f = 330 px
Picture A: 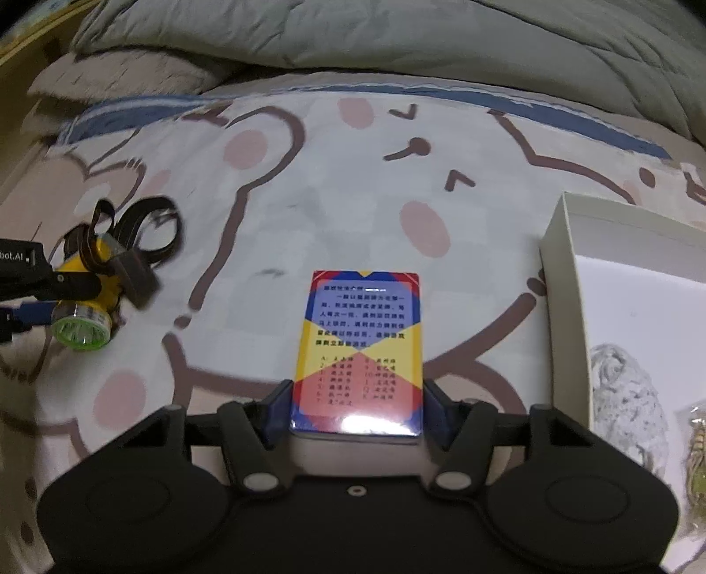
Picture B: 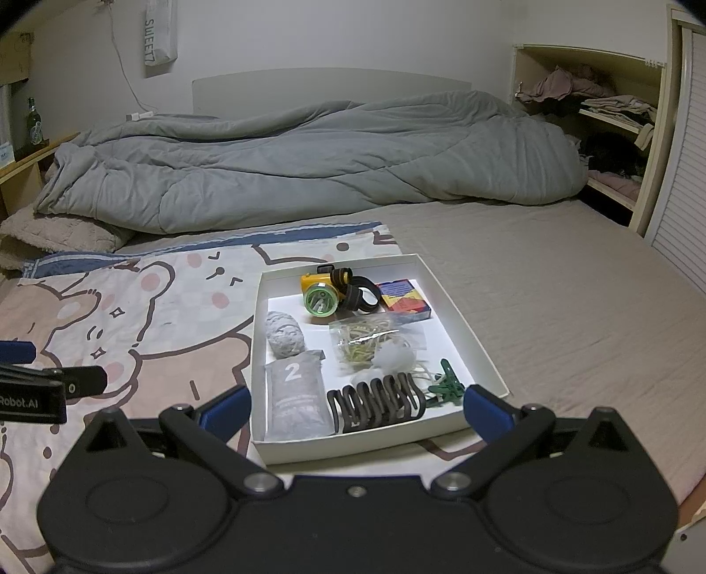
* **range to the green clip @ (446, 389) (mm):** 359
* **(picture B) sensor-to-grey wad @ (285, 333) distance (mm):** 413
